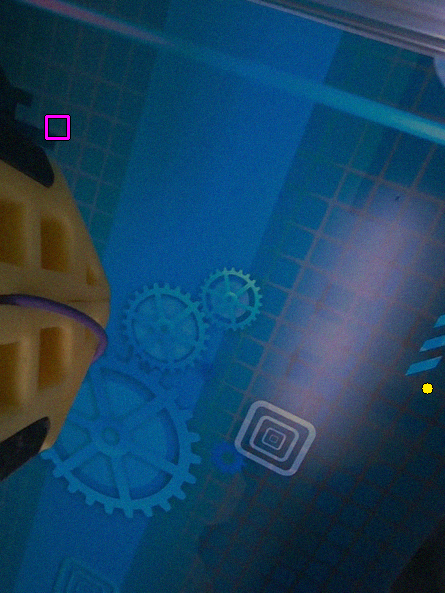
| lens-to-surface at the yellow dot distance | 0.413 m |
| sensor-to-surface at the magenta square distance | 0.459 m |
